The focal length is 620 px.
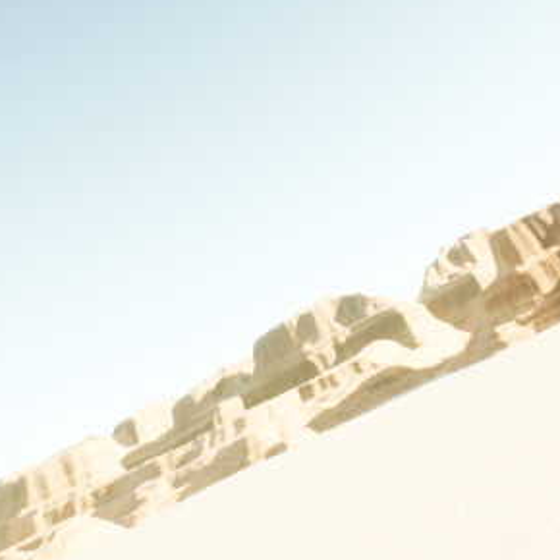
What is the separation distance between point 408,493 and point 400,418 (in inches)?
1459

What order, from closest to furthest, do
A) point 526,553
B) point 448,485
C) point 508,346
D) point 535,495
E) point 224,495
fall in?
point 526,553
point 535,495
point 448,485
point 224,495
point 508,346

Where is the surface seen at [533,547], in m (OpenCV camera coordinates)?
(5.21, 5.40, 13.60)

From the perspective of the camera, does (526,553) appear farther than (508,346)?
No

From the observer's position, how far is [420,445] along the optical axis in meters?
36.6

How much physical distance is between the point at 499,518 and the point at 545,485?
1812 mm

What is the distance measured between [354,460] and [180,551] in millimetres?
12916

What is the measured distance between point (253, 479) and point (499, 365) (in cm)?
3058

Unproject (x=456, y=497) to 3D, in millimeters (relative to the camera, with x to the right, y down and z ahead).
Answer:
(5606, 6775, 20815)

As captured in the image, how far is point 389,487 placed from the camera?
2829 cm

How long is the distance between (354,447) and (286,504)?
16.9 metres

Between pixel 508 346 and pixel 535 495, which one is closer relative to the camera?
pixel 535 495

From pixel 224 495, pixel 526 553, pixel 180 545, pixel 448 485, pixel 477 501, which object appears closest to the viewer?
pixel 526 553

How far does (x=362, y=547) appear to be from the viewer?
2045 centimetres

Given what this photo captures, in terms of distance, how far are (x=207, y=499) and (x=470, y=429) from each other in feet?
174

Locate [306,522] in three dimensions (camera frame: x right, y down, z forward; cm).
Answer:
(114, 1087, 2986)

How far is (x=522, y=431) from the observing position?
2609cm

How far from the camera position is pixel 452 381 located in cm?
7496

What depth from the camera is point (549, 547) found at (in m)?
13.2

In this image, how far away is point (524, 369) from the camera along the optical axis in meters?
49.7

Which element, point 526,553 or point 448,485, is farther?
point 448,485

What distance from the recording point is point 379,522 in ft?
74.4

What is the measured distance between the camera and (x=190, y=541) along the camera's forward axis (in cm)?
4486
